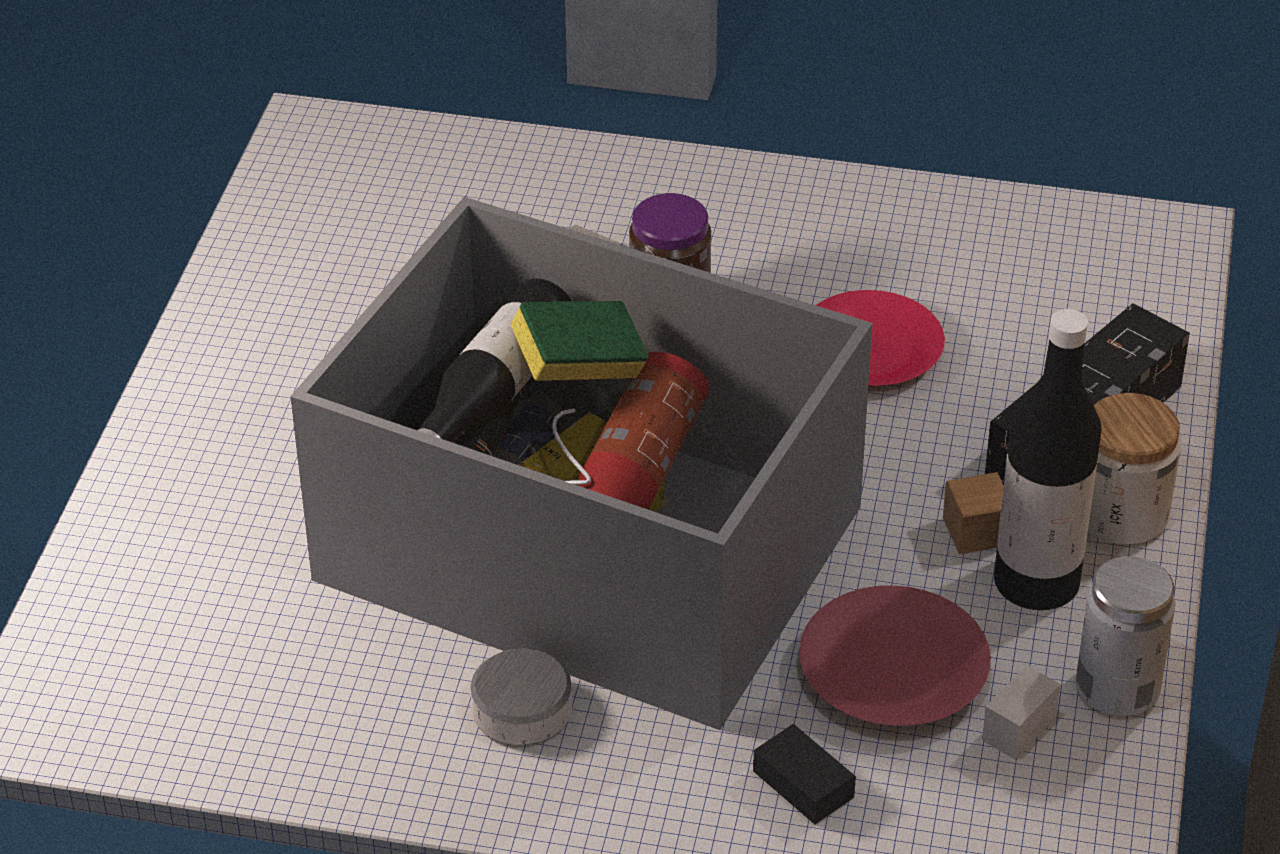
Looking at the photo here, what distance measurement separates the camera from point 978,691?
2450mm

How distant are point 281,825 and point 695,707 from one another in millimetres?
357

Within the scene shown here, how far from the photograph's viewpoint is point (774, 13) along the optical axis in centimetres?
473.5

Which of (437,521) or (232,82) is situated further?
(232,82)

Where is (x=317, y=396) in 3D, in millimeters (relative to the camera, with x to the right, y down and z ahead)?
(-272, -26, 2455)

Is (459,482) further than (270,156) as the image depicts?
No

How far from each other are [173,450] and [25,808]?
968mm

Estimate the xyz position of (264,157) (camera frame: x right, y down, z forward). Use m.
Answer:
(-0.391, -0.281, 3.033)

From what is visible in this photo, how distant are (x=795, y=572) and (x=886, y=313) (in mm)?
410

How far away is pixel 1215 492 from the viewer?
3.905 metres

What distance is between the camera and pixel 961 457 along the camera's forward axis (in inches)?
105.98

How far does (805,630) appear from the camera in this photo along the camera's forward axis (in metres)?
2.502

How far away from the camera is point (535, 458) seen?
2599mm

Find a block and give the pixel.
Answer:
(973, 511)

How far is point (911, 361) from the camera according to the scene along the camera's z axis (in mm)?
2781

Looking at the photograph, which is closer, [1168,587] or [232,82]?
[1168,587]

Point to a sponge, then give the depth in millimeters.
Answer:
(579, 340), 2520 millimeters

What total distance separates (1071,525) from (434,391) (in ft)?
1.971

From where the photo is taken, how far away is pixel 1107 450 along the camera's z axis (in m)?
2.539
